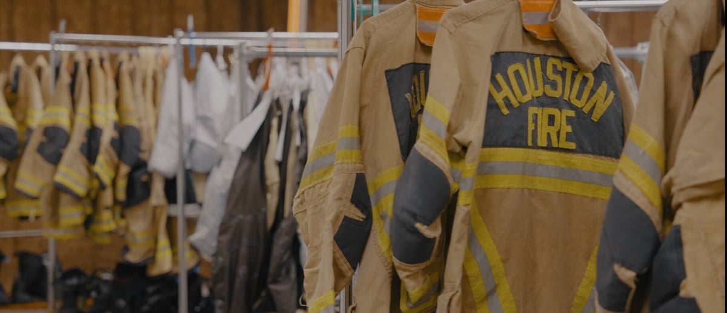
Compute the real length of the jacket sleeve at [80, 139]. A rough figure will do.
2 feet
